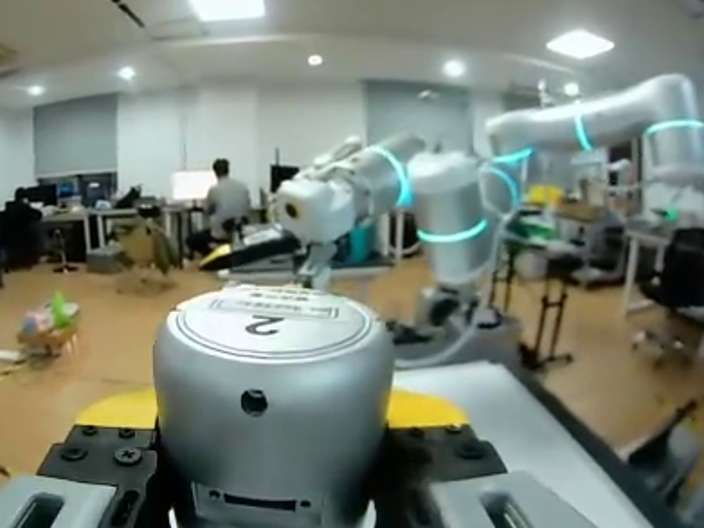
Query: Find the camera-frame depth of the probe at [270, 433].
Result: 0.06 m.
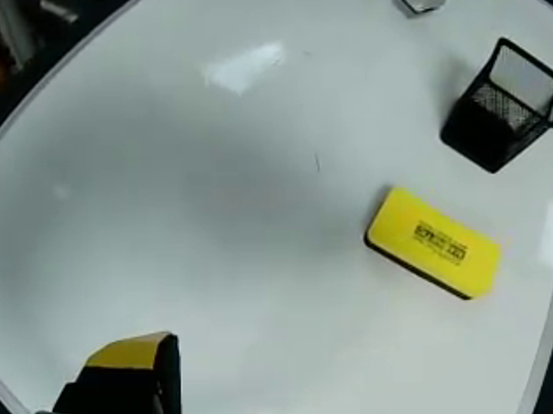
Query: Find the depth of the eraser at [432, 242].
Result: 0.27 m.
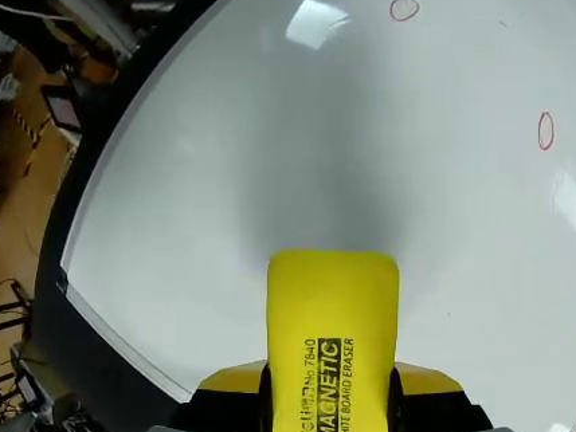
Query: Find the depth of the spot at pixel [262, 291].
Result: 0.18 m.
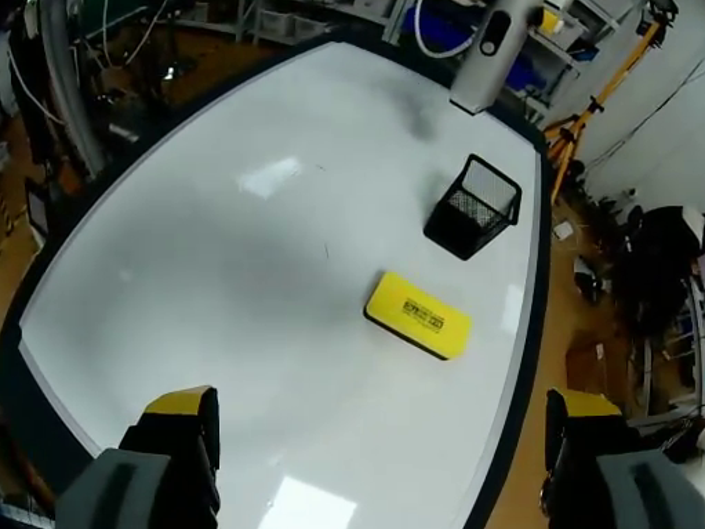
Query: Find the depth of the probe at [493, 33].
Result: 0.20 m.
